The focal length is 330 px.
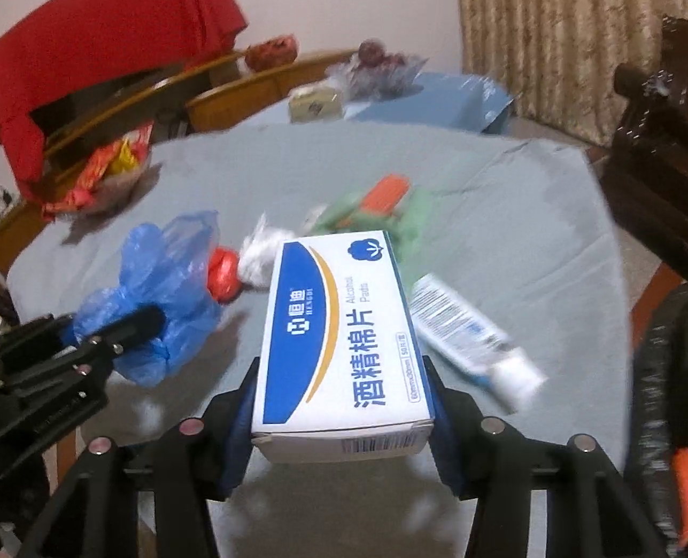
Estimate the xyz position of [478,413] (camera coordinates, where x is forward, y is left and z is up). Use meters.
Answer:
(0.080, -0.037, -0.037)

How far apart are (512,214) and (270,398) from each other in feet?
1.032

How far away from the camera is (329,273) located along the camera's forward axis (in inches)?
5.26

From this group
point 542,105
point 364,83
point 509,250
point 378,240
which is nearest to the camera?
point 378,240

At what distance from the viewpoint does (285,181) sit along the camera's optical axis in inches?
18.01

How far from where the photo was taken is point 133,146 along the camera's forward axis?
57.0 centimetres

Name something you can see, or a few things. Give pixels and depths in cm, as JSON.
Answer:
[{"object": "white wad", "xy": [261, 256], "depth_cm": 28.3}, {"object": "orange scrubber", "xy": [387, 192], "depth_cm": 29.7}, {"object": "tube", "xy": [469, 336], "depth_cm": 21.8}]

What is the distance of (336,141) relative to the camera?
53.1 centimetres

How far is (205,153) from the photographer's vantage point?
2.172 ft

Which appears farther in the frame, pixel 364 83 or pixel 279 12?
pixel 279 12

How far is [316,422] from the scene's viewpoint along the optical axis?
0.288ft

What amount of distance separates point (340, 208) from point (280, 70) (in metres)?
1.281

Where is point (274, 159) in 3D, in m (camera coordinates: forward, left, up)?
(0.528, 0.119, 0.205)

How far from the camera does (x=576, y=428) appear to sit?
0.147m

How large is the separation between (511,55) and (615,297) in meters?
2.317

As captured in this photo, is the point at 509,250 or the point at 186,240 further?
the point at 509,250

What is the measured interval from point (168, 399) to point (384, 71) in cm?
75.8

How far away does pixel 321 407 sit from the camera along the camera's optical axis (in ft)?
0.299
